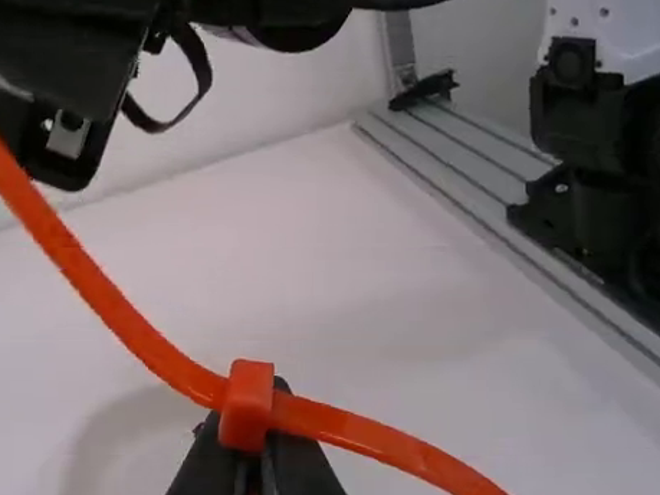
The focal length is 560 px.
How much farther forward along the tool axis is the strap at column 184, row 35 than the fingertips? about 11.2 centimetres
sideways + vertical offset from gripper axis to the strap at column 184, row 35 left: 2.2 centimetres, up: 4.4 centimetres
